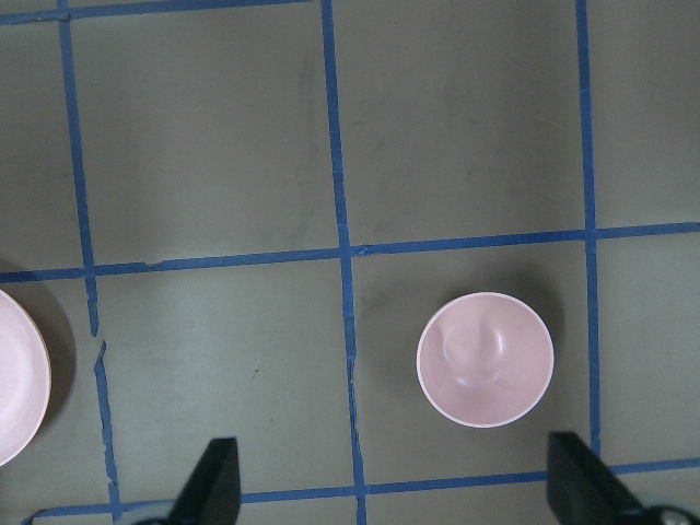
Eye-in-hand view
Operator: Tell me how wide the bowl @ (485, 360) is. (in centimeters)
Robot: 11.7
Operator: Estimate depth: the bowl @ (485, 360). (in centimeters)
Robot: 48.2
